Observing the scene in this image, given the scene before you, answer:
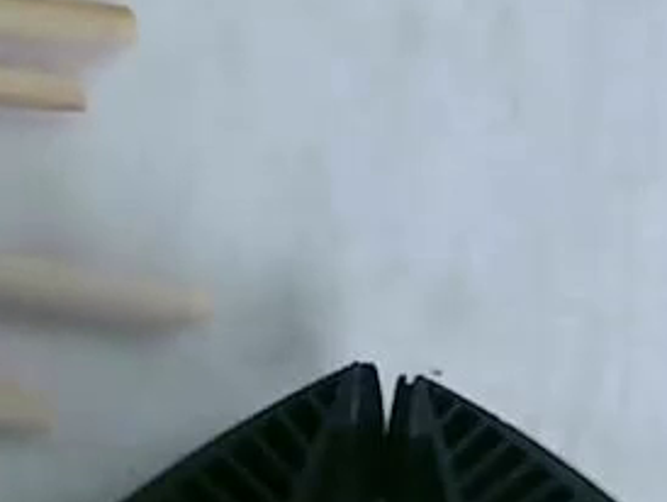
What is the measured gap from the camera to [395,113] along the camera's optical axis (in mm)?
150

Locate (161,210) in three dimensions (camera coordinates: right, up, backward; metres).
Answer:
(-0.022, 0.005, -0.142)

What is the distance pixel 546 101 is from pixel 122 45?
0.059 meters

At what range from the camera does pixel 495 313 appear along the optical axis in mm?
153

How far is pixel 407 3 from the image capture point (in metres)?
0.150

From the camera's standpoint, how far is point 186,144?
0.143 m

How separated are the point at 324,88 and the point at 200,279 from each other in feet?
0.099

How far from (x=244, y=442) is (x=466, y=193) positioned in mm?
54

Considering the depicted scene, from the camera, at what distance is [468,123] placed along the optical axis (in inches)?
5.99

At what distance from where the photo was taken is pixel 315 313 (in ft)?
0.483

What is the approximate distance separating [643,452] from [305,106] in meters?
0.069

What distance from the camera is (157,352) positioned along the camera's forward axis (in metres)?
0.142

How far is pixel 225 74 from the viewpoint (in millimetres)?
144

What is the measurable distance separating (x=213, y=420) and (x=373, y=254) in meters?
0.030

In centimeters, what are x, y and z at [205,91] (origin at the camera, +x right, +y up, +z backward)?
(-1.7, 2.1, -14.4)

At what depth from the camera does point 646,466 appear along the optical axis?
159 millimetres

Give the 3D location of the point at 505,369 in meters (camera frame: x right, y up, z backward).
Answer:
(0.024, -0.016, -0.154)

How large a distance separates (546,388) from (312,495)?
0.056 meters
